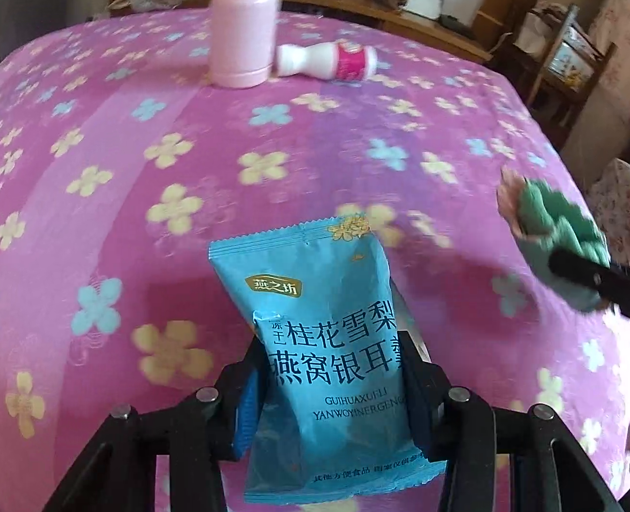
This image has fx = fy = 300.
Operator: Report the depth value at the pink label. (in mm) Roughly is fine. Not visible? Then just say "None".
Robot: 284 mm
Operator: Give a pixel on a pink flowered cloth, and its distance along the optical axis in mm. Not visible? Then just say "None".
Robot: (146, 201), 184 mm
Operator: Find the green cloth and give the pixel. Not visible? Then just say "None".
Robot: (558, 225)
